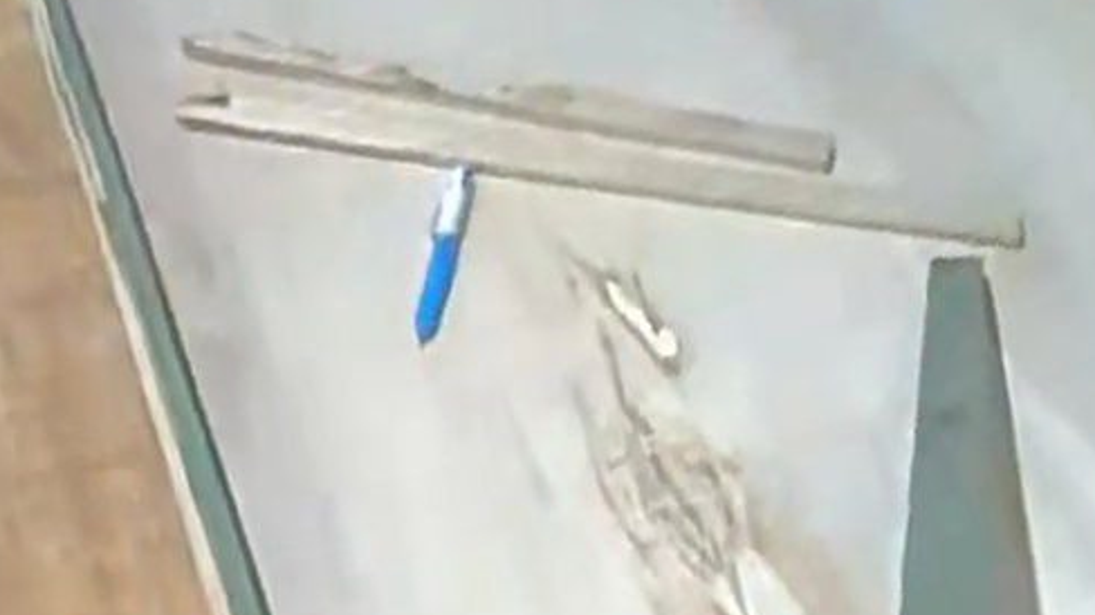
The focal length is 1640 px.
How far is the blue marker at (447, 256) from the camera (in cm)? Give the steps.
Opposite edges: (463, 166), (421, 346)
True span across the view ≈ 10.2 cm
Span in the image = sqrt((463 - 421)^2 + (346 - 166)^2) = 185 px
Depth = focal length * true span / span in the image = 1640 * 10.2 / 185 = 90.4 cm
